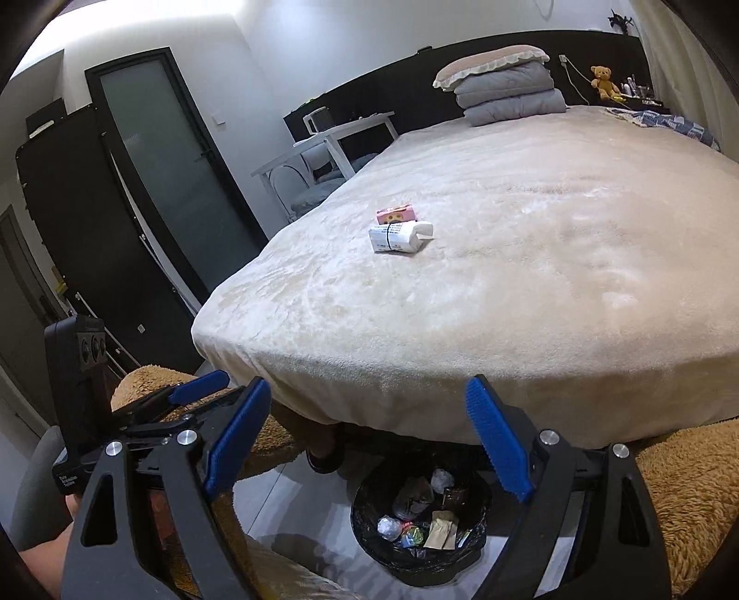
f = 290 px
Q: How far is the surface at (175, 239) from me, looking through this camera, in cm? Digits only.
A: 132.5
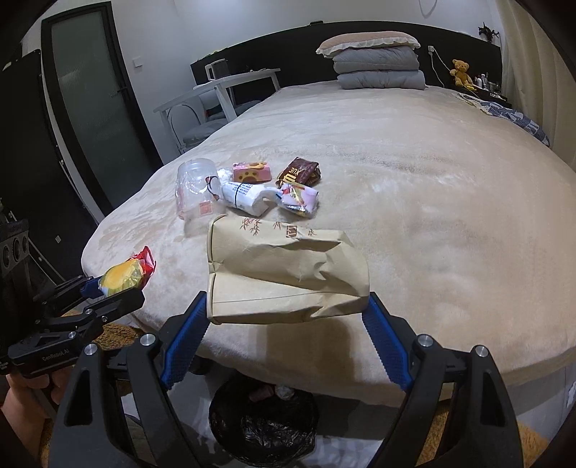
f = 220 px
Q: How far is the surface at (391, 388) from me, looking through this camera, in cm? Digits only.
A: 14.6
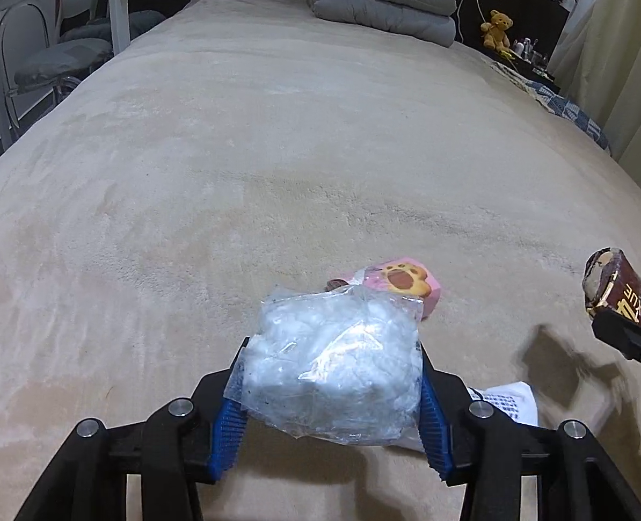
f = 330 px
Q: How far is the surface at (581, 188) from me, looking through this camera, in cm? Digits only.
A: 41.0
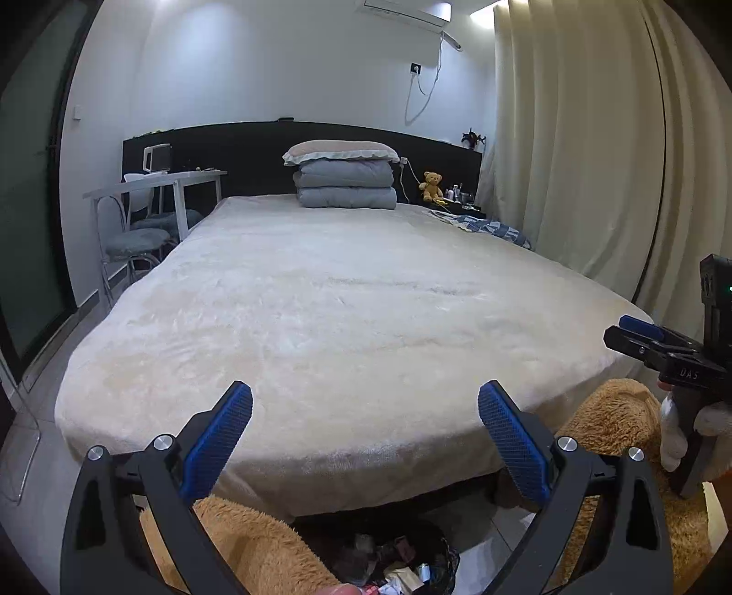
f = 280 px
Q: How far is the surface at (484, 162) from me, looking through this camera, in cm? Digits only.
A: 213.9
